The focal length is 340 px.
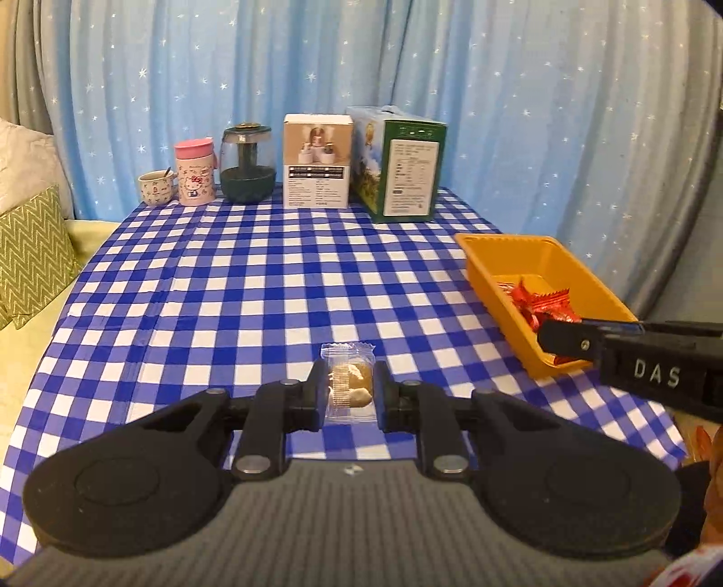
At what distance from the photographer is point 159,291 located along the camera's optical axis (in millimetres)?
424

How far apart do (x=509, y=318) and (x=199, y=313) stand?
38.1 centimetres

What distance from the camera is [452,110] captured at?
2.698 feet

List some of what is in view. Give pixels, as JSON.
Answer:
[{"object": "clear-wrapped snack", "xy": [349, 384]}]

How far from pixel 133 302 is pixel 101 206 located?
0.98 meters

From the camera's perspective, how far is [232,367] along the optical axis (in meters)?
0.34

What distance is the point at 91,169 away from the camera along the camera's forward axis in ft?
3.09

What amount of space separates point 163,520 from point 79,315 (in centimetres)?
47.6

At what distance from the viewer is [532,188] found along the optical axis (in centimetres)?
89.8

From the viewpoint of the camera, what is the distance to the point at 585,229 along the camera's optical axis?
0.92 m

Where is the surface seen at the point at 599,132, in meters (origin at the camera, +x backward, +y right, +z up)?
(-0.750, 0.759, 0.468)

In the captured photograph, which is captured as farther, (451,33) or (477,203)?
(477,203)

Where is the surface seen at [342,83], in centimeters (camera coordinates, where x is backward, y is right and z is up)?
(-71.2, -2.3, 48.4)

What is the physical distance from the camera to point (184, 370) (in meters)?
0.32

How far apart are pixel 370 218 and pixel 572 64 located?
2.615 feet

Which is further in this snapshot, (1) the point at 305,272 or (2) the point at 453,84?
(2) the point at 453,84

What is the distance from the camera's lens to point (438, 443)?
0.07 meters

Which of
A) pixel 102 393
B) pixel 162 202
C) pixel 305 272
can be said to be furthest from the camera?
pixel 162 202
